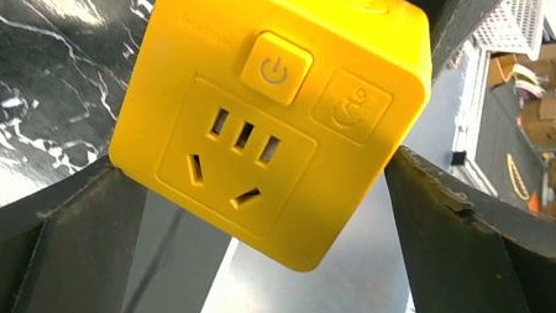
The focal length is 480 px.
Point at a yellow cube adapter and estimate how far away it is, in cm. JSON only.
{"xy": [282, 74], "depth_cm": 9.5}
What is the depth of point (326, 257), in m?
0.58
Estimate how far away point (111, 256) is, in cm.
10.9
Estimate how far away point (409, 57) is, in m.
0.10
